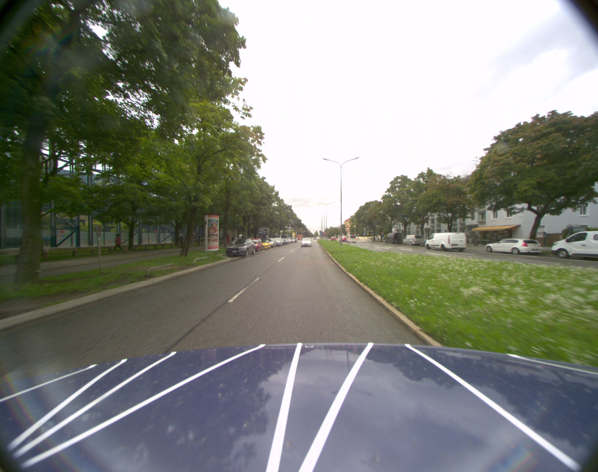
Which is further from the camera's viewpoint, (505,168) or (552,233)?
(552,233)

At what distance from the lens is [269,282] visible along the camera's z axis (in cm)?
807

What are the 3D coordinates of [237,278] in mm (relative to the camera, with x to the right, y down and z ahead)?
(-2676, 1714, 8940)

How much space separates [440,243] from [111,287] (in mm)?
26682

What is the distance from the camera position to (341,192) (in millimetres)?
23686

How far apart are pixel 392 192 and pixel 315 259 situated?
43.7m

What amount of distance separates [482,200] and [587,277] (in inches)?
785

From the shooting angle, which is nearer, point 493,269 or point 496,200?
point 493,269

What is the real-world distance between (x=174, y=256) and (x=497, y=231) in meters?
47.6

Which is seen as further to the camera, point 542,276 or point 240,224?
point 240,224

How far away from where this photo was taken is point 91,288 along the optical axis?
6.70m

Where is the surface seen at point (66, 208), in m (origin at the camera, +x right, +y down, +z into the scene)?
(-13.94, -1.80, 12.54)

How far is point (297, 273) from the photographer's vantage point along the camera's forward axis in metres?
9.61

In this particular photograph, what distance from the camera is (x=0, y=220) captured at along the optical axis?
18557 mm

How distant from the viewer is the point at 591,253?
43.6ft

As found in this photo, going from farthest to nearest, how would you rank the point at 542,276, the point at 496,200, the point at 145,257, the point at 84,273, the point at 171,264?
the point at 496,200
the point at 145,257
the point at 171,264
the point at 84,273
the point at 542,276

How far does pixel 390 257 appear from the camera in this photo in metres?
12.5

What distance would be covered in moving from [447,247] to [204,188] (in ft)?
77.0

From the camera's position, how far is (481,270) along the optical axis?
7.62 m

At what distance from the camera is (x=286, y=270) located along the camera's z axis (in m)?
10.8

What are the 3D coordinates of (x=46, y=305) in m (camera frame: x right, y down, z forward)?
(-6.42, 1.69, 5.30)

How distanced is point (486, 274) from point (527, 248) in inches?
656

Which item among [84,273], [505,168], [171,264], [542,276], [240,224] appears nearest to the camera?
[542,276]
